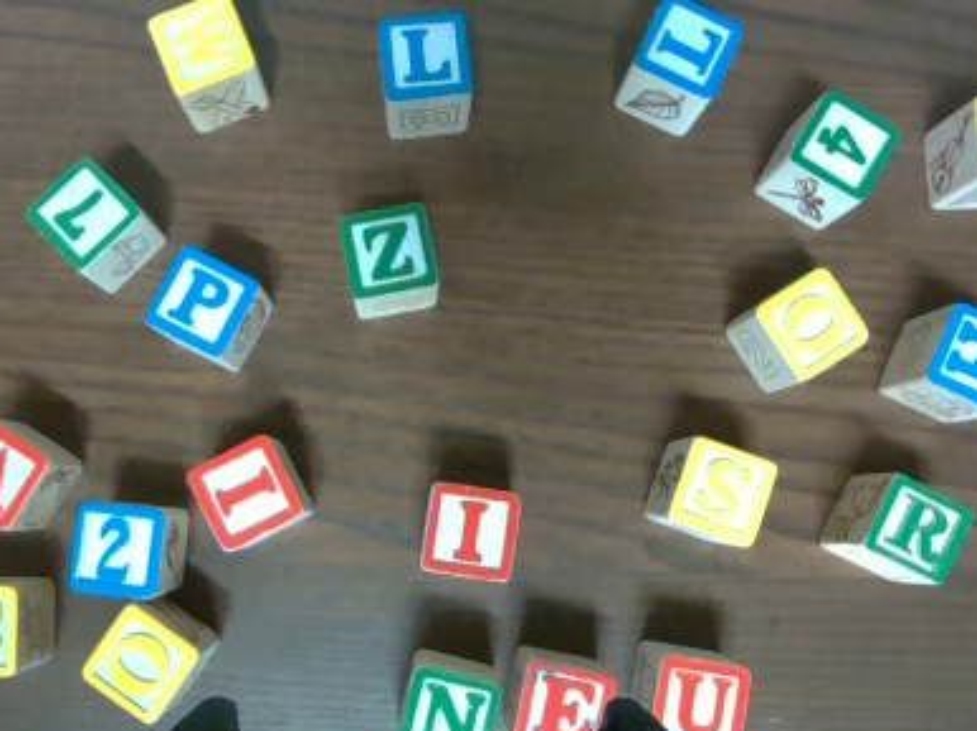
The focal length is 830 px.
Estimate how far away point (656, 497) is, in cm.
29.2
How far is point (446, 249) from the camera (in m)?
0.31
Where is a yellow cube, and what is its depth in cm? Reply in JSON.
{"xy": [155, 648], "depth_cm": 27.0}
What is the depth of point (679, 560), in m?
0.30
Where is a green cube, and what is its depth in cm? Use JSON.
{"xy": [391, 256], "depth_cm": 27.8}
